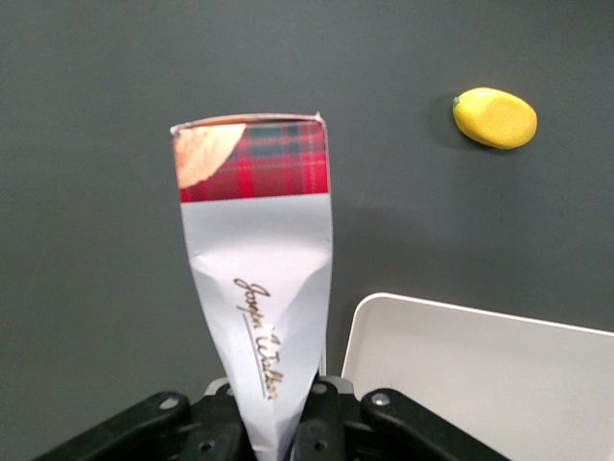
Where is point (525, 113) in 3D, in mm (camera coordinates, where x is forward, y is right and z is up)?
(369, 215, 122)

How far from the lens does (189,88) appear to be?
0.424 metres

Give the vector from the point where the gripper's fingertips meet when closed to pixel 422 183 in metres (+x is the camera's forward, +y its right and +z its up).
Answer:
(0.269, 0.143, 0.112)

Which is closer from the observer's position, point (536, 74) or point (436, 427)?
point (436, 427)

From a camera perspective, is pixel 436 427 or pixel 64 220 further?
pixel 64 220

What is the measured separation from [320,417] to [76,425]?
631 mm

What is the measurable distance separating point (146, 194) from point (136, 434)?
40.8cm

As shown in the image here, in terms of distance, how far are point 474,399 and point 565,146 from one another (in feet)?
1.107

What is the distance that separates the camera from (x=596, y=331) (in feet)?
1.516

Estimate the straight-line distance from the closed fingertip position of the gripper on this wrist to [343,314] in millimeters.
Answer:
326

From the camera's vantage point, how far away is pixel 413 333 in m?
0.480

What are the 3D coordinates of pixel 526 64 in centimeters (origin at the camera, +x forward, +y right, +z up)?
(39.3, 23.0, 18.2)

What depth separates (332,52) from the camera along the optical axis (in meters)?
0.404

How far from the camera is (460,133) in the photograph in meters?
0.415

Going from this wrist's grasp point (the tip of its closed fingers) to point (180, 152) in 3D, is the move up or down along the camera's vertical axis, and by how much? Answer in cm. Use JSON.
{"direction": "up", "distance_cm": 7.4}

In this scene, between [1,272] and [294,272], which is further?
[1,272]

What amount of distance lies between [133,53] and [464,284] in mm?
475

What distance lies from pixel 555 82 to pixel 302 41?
27.5 centimetres

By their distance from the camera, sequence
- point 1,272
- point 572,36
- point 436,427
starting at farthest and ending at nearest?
1. point 1,272
2. point 572,36
3. point 436,427

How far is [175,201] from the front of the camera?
45.9cm

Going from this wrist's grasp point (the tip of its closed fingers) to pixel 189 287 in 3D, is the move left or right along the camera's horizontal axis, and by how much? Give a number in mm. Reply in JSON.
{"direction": "left", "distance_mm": 146}

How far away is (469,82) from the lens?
1.317 feet

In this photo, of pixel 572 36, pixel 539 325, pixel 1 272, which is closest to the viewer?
pixel 572 36

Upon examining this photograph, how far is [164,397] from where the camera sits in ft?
0.357

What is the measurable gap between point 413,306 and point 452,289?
0.053m

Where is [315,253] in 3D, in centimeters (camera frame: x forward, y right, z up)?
(9.8, 0.1, -0.5)

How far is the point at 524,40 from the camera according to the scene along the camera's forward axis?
38.8 cm
